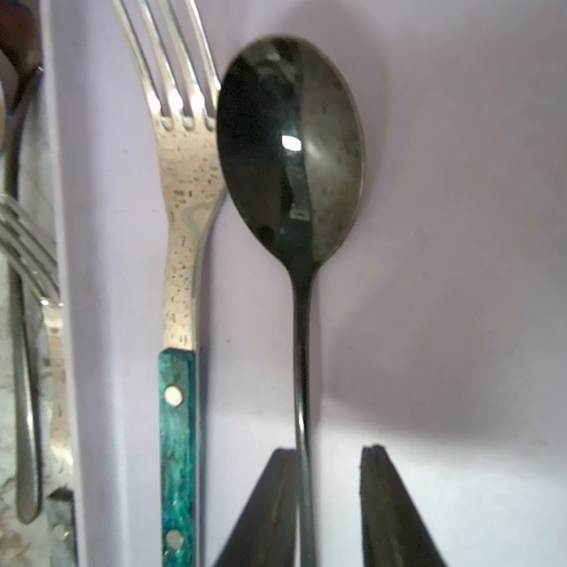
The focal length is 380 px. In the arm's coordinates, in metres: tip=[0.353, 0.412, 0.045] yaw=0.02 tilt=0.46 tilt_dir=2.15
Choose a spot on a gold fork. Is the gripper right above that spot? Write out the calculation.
Gold fork: at (183, 121)
Where the gripper would land: (349, 429)
Gap right in the picture ≈ -0.050 m
Gap up in the picture ≈ 0.085 m
Picture right, in the arm's axes = (cos(yaw), sin(yaw)) = (cos(0.02), sin(0.02)) = (1.000, 0.020)
Picture up, in the arm's axes = (-sin(yaw), cos(yaw)) = (-0.020, 1.000)
Move = gap right · picture right + gap up · picture up = -0.050 · (1.000, 0.020) + 0.085 · (-0.020, 1.000) = (-0.052, 0.084) m
Target = tip + move = (0.353, 0.412) + (-0.052, 0.084) = (0.301, 0.496) m
Distance to move = √((-0.052)² + 0.084²) = 0.099 m
Lined up (within 0.02 m)? 0.099 ≥ 0.02, so no
